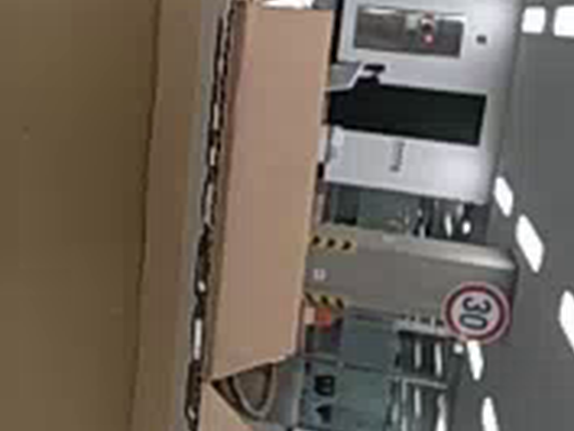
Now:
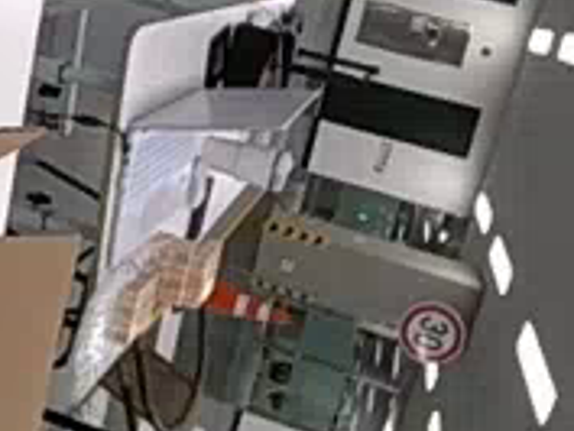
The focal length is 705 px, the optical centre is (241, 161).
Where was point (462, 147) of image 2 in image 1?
[472, 136]
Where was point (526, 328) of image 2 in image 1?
[566, 298]
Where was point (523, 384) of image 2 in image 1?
[571, 351]
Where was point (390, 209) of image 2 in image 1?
[409, 209]
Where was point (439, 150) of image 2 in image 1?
[451, 142]
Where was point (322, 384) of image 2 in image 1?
[368, 390]
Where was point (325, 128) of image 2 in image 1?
[339, 134]
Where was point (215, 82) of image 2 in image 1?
hidden
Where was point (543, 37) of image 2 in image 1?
[535, 16]
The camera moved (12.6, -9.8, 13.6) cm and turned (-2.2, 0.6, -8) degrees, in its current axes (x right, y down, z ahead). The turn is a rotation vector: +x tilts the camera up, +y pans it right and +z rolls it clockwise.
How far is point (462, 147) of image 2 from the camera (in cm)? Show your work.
In image 1: (472, 136)
Lens distortion: small
Without the rotation = (472, 136) rotated by (2.2, -0.6, 8) degrees = (467, 141)
Disparity in y = 141 − 147 = -6 px, too small to triangulate
Depth ≈ 892.1 cm
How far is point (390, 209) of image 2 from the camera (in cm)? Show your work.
In image 1: (409, 209)
Lens distortion: small
Without the rotation = (409, 209) rotated by (2.2, -0.6, 8) degrees = (394, 204)
Disparity in y = 204 − 209 = -5 px, too small to triangulate
Depth ≈ 928.2 cm
